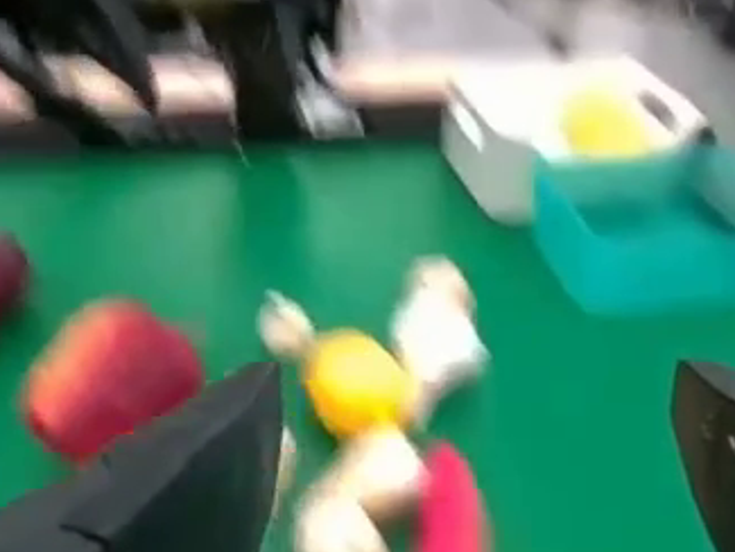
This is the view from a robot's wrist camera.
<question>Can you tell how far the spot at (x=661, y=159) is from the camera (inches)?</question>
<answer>24.4 inches</answer>
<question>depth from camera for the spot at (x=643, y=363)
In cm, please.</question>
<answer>50.1 centimeters</answer>
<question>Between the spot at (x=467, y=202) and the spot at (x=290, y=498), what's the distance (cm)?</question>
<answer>34.1 centimeters</answer>
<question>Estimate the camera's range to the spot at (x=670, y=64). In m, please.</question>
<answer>3.284 meters</answer>
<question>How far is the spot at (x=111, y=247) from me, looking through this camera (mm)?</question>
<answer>564 millimeters</answer>
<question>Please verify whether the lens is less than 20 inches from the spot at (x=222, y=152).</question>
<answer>no</answer>
